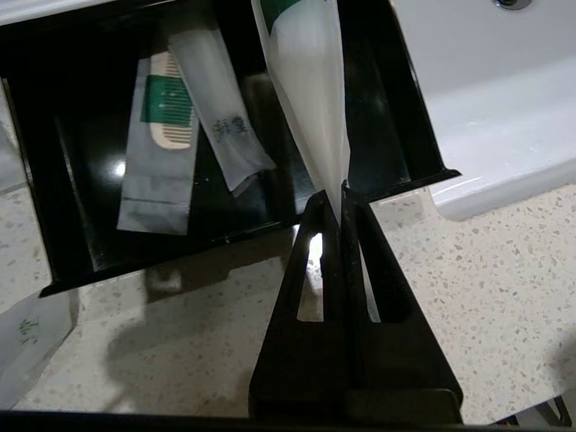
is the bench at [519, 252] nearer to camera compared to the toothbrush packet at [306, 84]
No.
